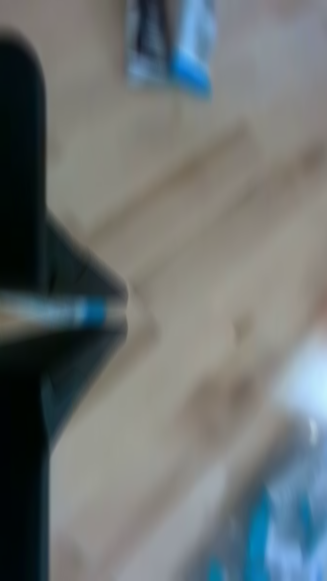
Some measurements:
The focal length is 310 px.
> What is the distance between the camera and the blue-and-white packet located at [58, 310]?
roughly 182 millimetres
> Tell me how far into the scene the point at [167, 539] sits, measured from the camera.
roughly 219 millimetres
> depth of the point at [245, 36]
roughly 238 millimetres
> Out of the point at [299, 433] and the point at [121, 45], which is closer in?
the point at [121, 45]
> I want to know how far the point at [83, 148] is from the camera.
roughly 192 millimetres
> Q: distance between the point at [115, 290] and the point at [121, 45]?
roughly 191 millimetres
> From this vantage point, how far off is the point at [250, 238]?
roughly 244 millimetres
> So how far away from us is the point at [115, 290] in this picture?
roughly 95 millimetres
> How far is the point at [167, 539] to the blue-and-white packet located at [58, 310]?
roughly 179 millimetres
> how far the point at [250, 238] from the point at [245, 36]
roughly 157 millimetres
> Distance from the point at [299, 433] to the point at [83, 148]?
roughly 271 millimetres
